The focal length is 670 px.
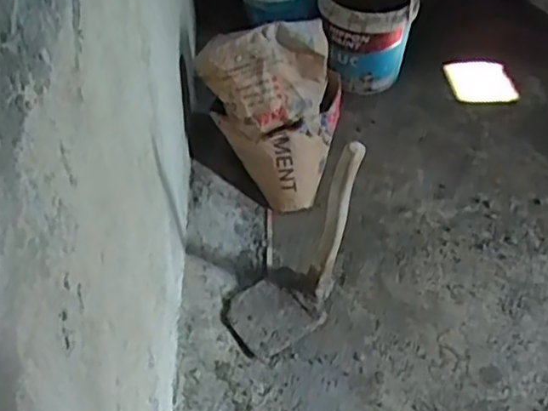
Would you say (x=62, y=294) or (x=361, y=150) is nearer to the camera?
(x=62, y=294)

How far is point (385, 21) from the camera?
6.246 feet

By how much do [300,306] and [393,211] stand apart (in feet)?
1.293

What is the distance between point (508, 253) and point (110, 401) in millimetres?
1204

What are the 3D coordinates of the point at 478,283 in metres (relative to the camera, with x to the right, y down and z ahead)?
(0.497, 0.190, 1.615)

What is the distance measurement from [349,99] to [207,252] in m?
0.701

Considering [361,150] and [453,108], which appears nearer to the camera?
[361,150]

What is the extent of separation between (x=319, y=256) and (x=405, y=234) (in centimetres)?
40.2

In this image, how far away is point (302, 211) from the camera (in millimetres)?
1760

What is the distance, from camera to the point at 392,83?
211.1cm

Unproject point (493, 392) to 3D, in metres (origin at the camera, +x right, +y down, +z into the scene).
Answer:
(0.472, 0.403, 1.437)

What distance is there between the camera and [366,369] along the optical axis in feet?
4.817

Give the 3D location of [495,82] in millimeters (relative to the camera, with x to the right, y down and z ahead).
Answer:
(700, -387, 2093)

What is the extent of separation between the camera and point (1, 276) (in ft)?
1.410

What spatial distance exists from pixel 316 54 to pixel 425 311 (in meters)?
0.661

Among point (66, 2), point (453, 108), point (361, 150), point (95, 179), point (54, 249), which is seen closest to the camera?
point (54, 249)

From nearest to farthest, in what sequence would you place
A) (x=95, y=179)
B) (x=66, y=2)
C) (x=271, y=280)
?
(x=66, y=2)
(x=95, y=179)
(x=271, y=280)

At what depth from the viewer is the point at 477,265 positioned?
164.4cm

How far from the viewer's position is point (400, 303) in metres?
1.588

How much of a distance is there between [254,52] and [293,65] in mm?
108

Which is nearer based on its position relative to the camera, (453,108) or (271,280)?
(271,280)

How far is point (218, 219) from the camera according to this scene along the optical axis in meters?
1.679

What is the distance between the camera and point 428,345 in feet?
4.959
